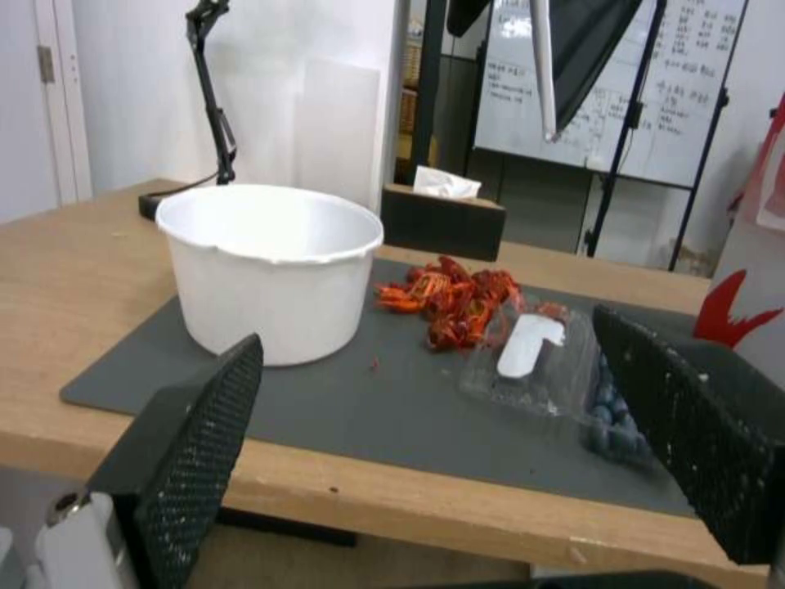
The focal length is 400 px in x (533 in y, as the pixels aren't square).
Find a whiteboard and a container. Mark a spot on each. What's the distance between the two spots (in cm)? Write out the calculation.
Whiteboard: at (699, 29), depth ≈ 233.7 cm
Container: at (271, 260), depth ≈ 32.1 cm
Difference in the image plane ≈ 224.5 cm
Depth difference = 233.7 - 32.1 = 201.6 cm
Straight-line distance = √(difference in the image plane² + depth difference²) = √(224.5² + 201.6²) = 301.7 cm
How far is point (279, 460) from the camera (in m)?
0.29
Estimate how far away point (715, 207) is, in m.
2.65
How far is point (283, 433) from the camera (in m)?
0.31
